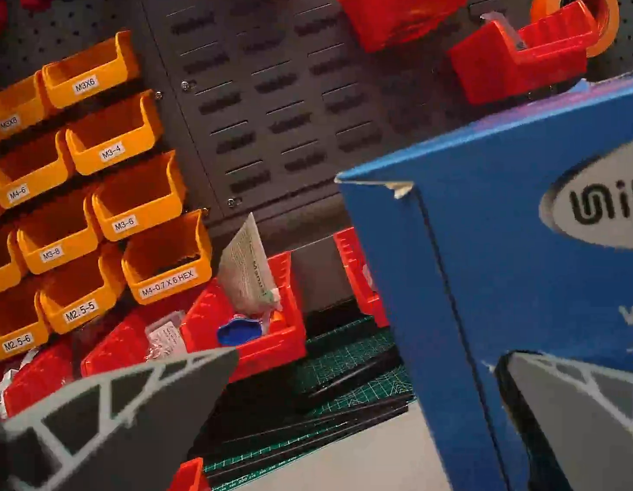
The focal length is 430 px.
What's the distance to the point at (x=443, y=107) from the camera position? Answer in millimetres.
around 523 mm
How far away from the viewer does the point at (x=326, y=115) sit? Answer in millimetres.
around 522 mm
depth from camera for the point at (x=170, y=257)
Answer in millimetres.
around 529 mm
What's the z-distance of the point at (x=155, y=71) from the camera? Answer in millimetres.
around 508 mm
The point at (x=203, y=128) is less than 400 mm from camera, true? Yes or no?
no
